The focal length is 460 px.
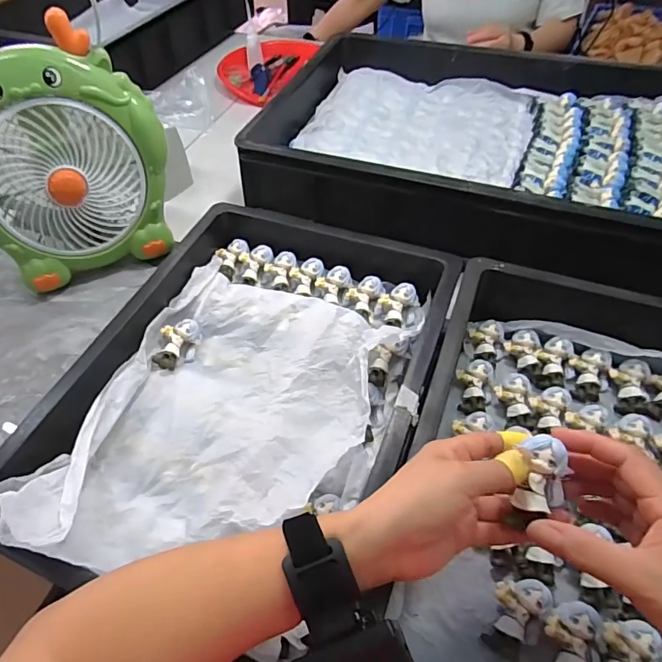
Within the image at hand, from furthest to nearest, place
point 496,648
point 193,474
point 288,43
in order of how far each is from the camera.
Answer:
point 288,43 → point 193,474 → point 496,648

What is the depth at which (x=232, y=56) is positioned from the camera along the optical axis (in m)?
0.979

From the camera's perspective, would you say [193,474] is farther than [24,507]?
Yes

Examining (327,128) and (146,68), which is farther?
(146,68)

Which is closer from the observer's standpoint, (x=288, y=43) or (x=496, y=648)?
(x=496, y=648)

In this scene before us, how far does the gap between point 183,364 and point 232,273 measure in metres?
0.139

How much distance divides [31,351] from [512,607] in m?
0.560

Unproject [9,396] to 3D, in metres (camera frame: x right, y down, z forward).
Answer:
(-0.366, 0.076, 0.475)

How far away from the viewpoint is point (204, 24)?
1015 millimetres

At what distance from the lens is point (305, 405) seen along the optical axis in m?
0.427

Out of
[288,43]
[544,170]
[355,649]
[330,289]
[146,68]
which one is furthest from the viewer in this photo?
[288,43]

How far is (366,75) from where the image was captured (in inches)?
33.02

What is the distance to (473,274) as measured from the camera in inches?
20.04

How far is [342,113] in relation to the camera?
788 millimetres

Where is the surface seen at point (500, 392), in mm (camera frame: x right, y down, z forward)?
(169, 67, 492)

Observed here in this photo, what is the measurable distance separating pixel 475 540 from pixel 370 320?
28.1 centimetres

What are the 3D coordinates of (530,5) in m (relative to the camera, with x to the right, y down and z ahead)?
(0.400, -0.667, 1.079)

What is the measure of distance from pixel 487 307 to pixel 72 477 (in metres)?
0.451

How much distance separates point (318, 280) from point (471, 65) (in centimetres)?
49.7

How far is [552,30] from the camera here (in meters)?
1.077

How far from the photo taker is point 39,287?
55.5 cm

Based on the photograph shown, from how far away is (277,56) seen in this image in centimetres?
103.1

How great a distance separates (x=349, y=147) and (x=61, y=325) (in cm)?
48.5
